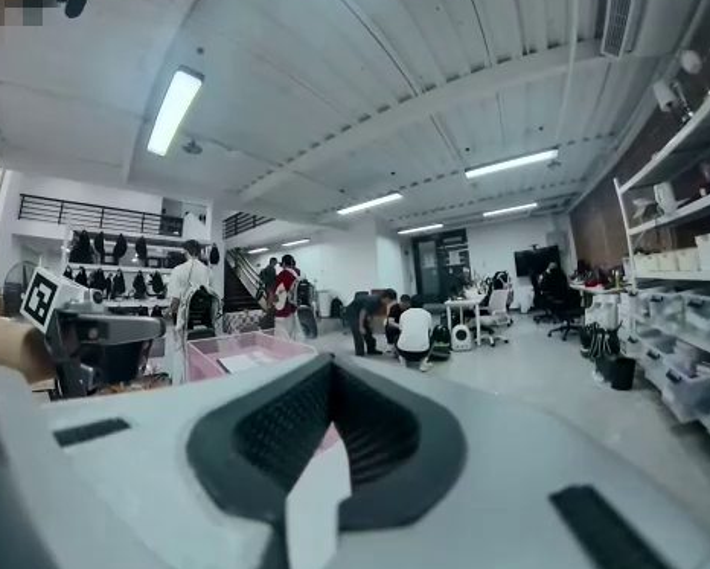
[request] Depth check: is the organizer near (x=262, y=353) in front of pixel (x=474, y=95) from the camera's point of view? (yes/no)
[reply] Yes.
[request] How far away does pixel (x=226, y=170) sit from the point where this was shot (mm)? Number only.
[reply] 2718
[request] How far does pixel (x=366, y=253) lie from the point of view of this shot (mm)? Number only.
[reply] 5038
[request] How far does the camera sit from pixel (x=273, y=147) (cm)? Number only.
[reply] 234
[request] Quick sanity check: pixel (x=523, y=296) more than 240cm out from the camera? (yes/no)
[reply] Yes.
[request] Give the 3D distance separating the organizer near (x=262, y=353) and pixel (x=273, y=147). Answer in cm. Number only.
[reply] 258
